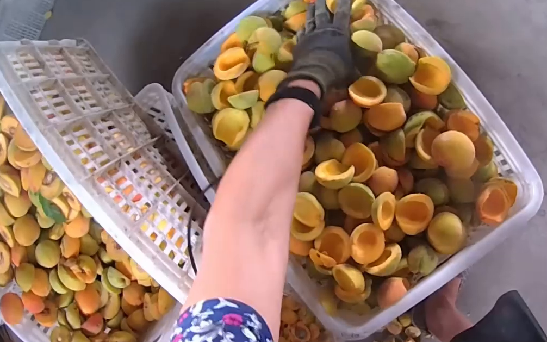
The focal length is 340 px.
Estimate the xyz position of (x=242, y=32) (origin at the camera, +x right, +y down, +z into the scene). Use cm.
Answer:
(-6.0, -22.0, 50.3)

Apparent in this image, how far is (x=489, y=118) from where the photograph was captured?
1.216 feet

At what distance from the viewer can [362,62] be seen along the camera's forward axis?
0.471 m

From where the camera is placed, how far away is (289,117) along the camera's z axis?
0.351 meters

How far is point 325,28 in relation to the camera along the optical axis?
0.442 metres

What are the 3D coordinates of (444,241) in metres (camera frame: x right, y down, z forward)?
(0.215, 0.087, 0.379)

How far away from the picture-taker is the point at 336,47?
419mm

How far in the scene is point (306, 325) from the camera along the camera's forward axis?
612 mm

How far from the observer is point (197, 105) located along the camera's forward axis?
1.773ft

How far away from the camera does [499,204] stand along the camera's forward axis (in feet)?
1.232

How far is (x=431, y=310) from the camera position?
1.828ft
